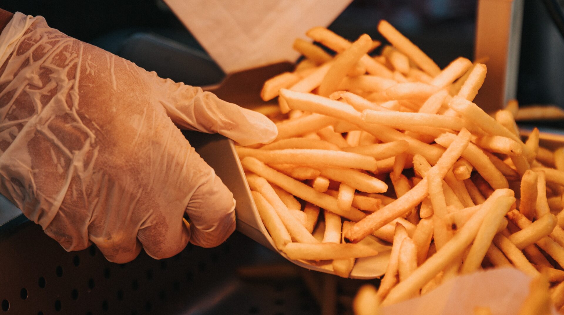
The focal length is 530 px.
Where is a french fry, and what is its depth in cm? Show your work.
Pixel: (311, 158)
Edges: (237, 152), (375, 162)
Span in pixels = √((375 − 237)² + (162 − 152)²) = 138 px
Real span ≈ 7.5 cm
Depth = focal length × real span / span in pixels = 530 × 7.5 / 138 = 28.8 cm
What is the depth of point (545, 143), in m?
0.35
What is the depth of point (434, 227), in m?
0.27
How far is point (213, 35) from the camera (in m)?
0.38
